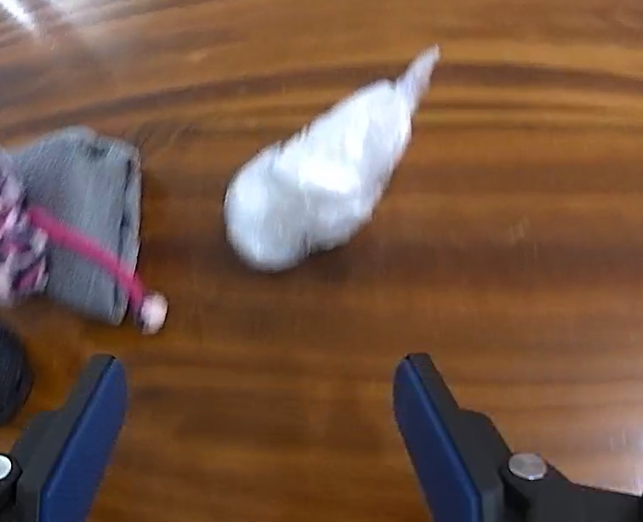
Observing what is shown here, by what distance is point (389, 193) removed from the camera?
18.0cm

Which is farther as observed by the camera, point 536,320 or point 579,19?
point 579,19

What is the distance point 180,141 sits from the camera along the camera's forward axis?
0.704 feet

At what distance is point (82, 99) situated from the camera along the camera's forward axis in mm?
246

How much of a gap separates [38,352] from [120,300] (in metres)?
0.05

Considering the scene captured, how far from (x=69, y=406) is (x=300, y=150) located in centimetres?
9.9

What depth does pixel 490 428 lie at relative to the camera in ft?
0.29

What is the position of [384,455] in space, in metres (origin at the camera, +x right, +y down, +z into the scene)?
(0.020, 0.058, 0.147)

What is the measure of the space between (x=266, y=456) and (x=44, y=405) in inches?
3.71

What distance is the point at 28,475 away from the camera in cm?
7.0

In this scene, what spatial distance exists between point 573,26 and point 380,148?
0.12 metres

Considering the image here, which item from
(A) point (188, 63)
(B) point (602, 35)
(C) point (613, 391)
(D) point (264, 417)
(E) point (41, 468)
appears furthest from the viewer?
(A) point (188, 63)

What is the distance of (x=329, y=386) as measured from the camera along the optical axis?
0.16m

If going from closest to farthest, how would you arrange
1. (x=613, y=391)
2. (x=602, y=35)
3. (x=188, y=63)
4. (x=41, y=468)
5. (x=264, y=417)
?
(x=41, y=468), (x=613, y=391), (x=264, y=417), (x=602, y=35), (x=188, y=63)

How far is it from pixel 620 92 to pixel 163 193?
19.0 cm

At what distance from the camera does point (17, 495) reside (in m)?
0.07

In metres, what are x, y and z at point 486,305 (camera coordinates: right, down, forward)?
(0.052, 0.014, 0.158)

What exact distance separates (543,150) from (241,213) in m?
0.11

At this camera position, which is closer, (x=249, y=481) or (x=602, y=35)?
(x=249, y=481)

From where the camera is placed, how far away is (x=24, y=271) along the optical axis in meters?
0.15

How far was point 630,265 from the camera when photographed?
0.15 meters

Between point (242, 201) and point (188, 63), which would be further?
point (188, 63)

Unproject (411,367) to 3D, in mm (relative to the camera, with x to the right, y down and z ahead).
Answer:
(19, 23, 109)
